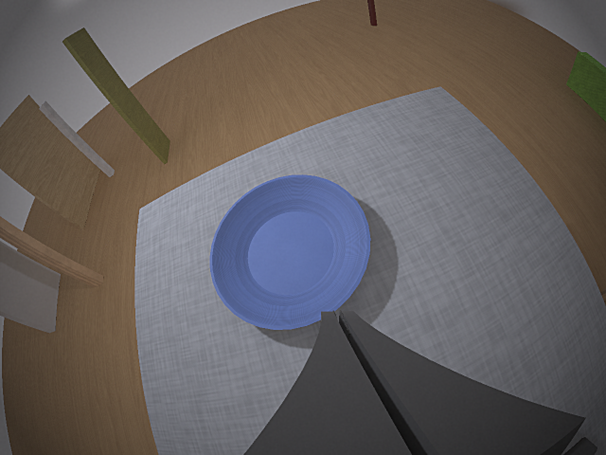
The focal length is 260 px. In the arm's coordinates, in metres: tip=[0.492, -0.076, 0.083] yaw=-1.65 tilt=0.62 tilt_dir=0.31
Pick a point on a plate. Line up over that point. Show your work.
Plate: at (290, 251)
Going straight down, the gripper lands at: (349, 333)
Gap right in the image ≈ -0.054 m
Gap up in the image ≈ 0.082 m
Image right, in the arm's axes = (cos(yaw), sin(yaw)) = (cos(-1.65), sin(-1.65)) = (-0.079, -0.997)
Image up, in the arm's axes = (-sin(yaw), cos(yaw)) = (0.997, -0.079)
Move = gap right * image right + gap up * image up = -0.054 * (-0.079, -0.997) + 0.082 * (0.997, -0.079) = (0.086, 0.047) m
New position = tip + move = (0.492, -0.076) + (0.086, 0.047) = (0.578, -0.029) m
Distance to move = sqrt(0.086^2 + 0.047^2) = 0.098 m
Lined up before moving (within 0.02 m)? 0.098 >= 0.02, so no
